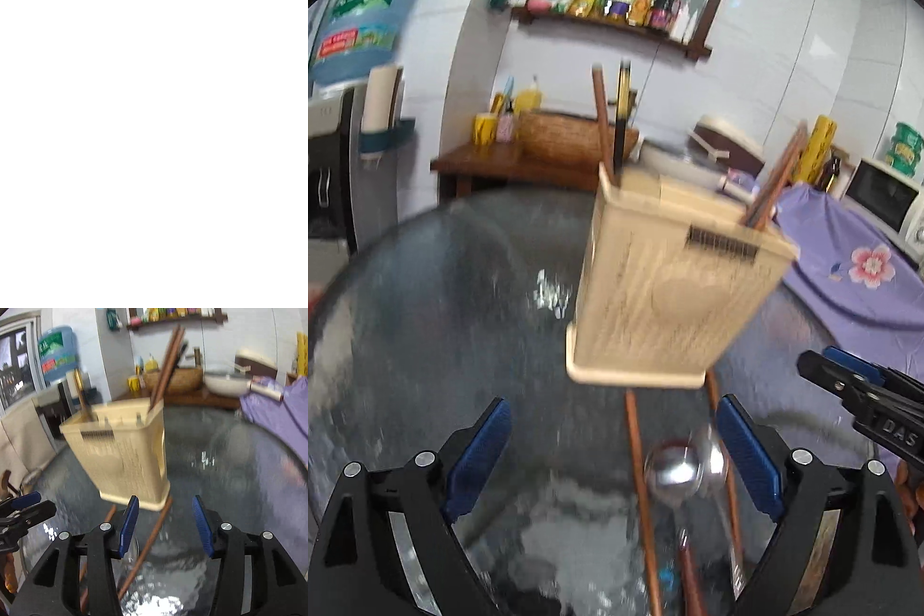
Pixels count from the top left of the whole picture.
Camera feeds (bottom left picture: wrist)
What margin of depth does the surface at (49,454) have over the surface at (82,376) in centimeters? Leave out the unit.
Answer:
17.7
Estimate, in the real 3D scene, the distance from the surface at (111,536) to the surface at (208,409). Answer in centimeters. Leave out the unit.
Answer:
58.6
Quick one: depth of the surface at (109,504) in centimeters? Leave out the unit.
Answer:
26.3
Depth ordering question: the surface at (208,409) in front of the surface at (111,536) relative to the camera?
Answer:
nope
how far is the surface at (109,504) from the surface at (82,376) in real life
Answer in centimeters. Leave out the unit.
Answer:
94.2
dist the surface at (168,375) to the surface at (278,468) in centimeters? Leave out the unit.
Answer:
31.3
What's the depth to the surface at (168,375) in centimeters? Leave out the unit.
Answer:
15.4
